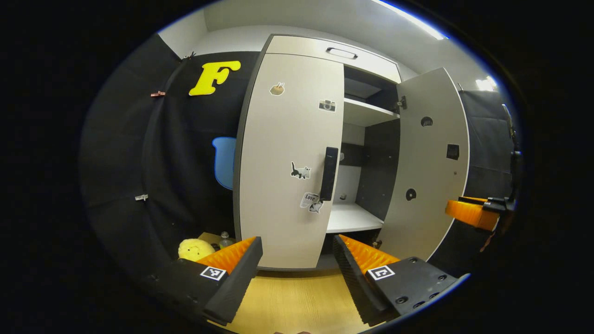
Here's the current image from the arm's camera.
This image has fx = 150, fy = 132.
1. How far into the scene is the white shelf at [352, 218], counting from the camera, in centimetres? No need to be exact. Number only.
54
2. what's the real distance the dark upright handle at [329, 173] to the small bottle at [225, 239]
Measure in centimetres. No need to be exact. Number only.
51
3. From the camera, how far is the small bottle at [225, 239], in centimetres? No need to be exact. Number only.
50
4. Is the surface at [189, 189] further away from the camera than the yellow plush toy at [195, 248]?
yep
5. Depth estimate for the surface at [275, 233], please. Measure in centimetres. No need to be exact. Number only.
39
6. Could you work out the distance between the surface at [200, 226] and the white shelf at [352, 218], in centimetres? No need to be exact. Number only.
86
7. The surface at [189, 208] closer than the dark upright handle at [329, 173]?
nope
